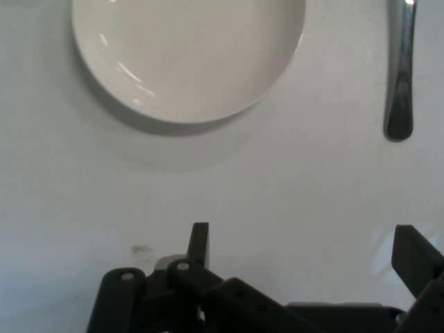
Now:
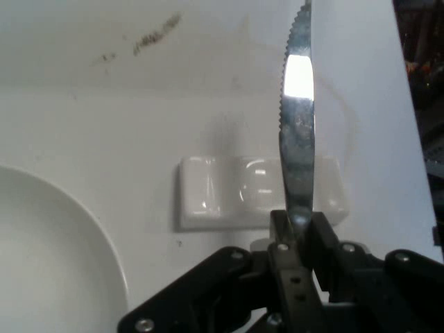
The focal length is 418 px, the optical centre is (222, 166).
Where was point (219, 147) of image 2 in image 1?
out of view
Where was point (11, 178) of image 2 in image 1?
out of view
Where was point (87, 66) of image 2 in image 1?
out of view
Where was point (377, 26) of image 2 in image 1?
out of view
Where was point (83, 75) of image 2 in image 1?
out of view
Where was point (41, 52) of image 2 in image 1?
out of view
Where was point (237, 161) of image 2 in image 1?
out of view
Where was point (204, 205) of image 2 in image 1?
out of view
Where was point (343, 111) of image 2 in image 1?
out of view
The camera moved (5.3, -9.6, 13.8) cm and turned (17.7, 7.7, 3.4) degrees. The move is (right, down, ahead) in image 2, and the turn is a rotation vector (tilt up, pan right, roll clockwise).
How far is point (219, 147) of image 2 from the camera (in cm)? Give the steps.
Same point in image 1: out of view, so can't triangulate
Estimated depth ≈ 27.2 cm
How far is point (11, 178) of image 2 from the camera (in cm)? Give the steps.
Same point in image 1: out of view, so can't triangulate
Estimated depth ≈ 22.3 cm
